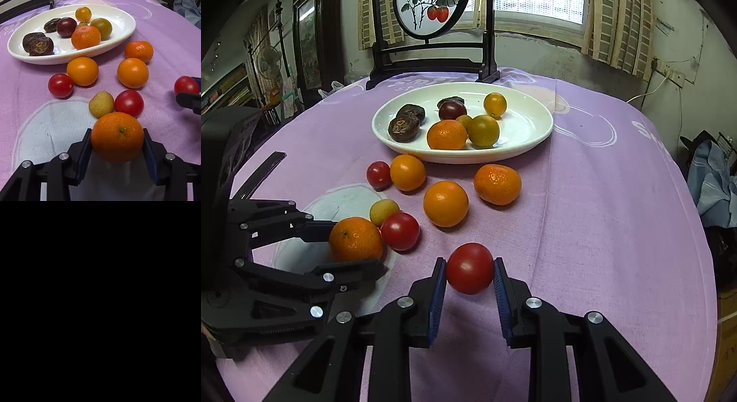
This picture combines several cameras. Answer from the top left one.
The mandarin at (117,137) is at a depth of 9.3 cm.
To fit around the mandarin at (117,137), the fingers should spread 4.3 cm.
